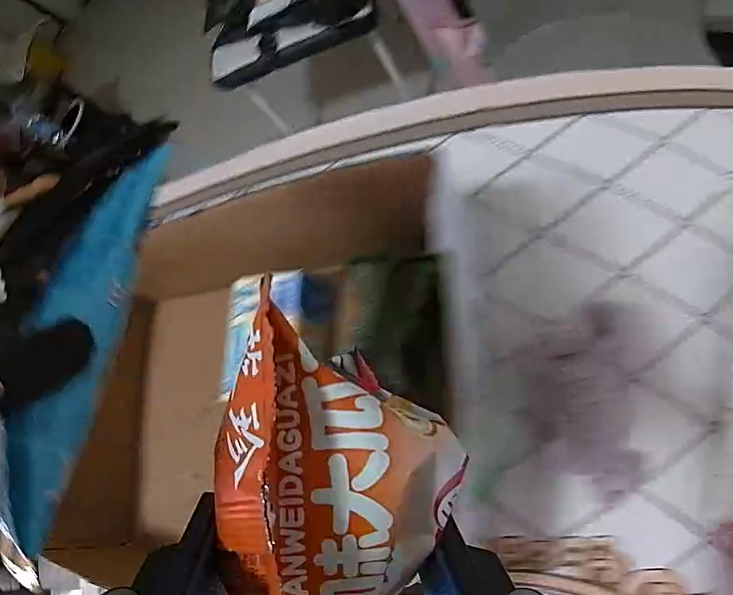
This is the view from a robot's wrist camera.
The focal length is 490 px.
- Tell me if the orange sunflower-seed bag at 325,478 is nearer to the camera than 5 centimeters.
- no
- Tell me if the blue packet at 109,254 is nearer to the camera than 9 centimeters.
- no
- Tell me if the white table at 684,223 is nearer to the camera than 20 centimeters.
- no
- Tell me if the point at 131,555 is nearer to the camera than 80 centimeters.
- yes
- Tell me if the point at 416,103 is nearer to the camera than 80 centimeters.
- yes
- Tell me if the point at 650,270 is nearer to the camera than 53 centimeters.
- yes
